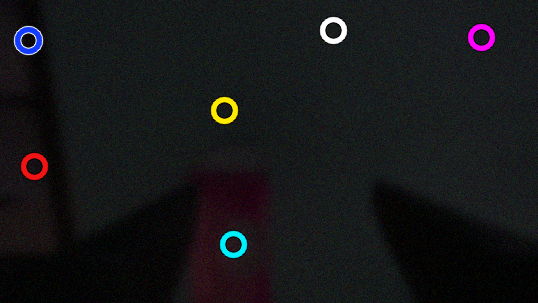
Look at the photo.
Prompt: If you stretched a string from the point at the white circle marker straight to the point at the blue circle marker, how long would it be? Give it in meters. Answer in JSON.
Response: {"estimate_m": 0.268}

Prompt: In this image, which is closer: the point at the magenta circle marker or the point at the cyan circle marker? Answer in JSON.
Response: {"estimate": "point at the cyan circle marker"}

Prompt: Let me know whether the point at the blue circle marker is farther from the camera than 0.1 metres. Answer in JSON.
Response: {"estimate": true}

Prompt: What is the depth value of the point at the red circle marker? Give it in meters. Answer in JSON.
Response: {"estimate_m": 0.256}

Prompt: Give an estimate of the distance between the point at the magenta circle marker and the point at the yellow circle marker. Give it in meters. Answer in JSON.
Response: {"estimate_m": 0.242}

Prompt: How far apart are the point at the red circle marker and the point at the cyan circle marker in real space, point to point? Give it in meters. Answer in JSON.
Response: {"estimate_m": 0.244}

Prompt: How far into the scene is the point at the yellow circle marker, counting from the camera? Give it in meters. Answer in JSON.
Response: {"estimate_m": 0.251}

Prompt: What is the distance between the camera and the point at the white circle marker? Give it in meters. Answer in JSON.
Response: {"estimate_m": 0.241}

